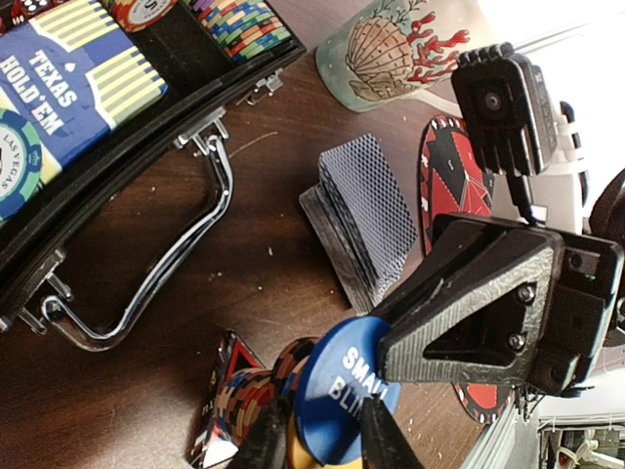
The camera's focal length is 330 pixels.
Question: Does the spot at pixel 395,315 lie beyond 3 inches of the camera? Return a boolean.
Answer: true

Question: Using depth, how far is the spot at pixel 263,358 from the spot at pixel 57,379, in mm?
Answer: Best guess: 101 millimetres.

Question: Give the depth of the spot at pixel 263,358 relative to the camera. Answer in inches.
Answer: I'd estimate 6.3 inches.

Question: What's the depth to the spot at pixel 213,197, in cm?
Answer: I'd say 15.9 centimetres.

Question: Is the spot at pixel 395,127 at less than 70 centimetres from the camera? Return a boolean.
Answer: true

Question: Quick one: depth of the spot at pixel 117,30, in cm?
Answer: It's 10.0 centimetres away.

